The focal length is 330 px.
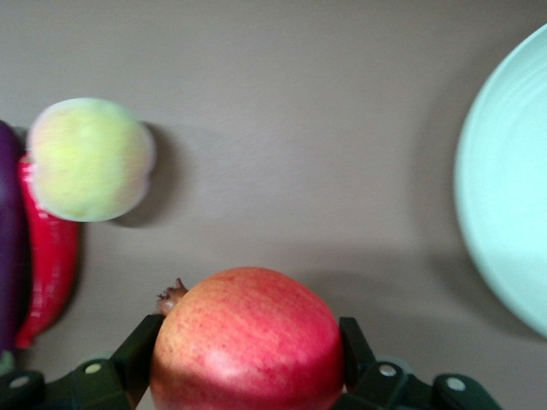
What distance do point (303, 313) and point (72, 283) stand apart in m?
0.229

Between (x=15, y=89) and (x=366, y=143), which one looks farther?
(x=15, y=89)

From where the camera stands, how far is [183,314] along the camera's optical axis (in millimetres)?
125

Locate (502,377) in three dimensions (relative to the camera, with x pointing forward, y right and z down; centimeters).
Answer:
(23.2, 16.1, 12.2)

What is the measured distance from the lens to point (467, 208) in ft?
0.725

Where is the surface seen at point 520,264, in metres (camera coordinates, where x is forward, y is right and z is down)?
(0.223, 0.167, 0.040)

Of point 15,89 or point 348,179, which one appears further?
point 15,89

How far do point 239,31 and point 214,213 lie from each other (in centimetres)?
14.3

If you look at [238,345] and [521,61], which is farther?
[521,61]

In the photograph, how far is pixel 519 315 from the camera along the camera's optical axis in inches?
8.48

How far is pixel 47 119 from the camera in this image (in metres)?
0.191

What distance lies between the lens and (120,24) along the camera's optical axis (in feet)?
0.867

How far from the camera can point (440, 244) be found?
23.6cm

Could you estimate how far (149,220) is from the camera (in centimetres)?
26.2

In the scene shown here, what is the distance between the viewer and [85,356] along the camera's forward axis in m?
0.267

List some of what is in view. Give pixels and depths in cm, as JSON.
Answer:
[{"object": "pomegranate", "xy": [250, 342], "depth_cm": 11.2}]

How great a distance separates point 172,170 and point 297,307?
0.175 m

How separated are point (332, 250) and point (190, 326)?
14.7cm
